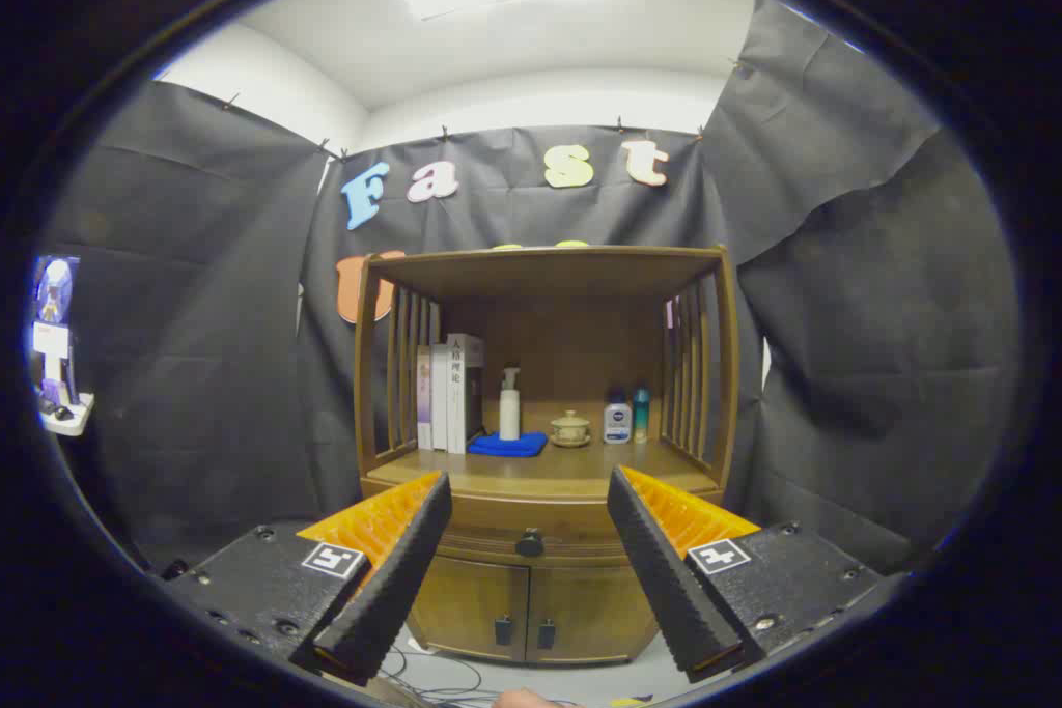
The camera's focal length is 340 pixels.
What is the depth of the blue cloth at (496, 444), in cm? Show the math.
Real size ≈ 16.4 cm
Endpoints: (470, 444), (545, 444)
Size in pixels = 545 − 470 = 75 px
Distance = focal length × real size / size in pixels = 340 × 16.4 / 75 = 74.3 cm
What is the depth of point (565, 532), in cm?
38.6
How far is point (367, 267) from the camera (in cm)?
50.5
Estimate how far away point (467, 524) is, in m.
0.402
